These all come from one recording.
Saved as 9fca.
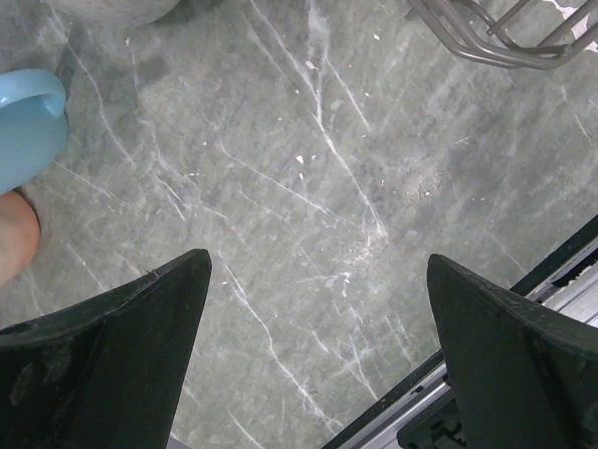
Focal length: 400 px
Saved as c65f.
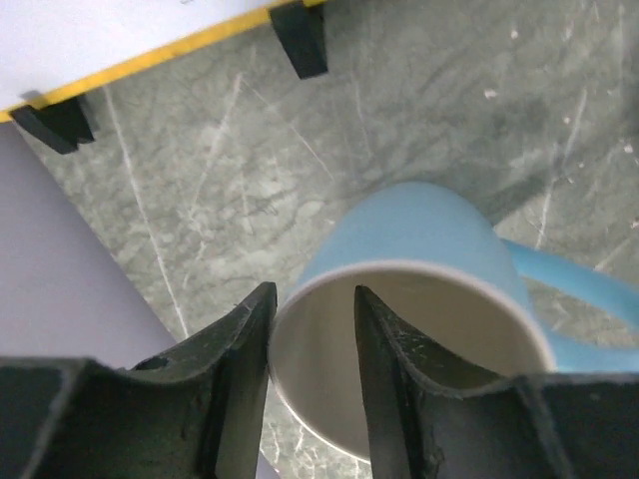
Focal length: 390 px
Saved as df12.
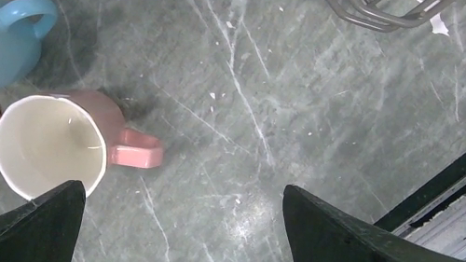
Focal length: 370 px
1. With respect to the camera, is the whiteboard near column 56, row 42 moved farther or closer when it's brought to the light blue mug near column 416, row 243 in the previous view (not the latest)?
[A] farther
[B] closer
B
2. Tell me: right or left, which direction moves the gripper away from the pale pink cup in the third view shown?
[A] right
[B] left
A
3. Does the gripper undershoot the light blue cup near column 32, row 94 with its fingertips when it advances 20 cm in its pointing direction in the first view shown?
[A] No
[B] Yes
A
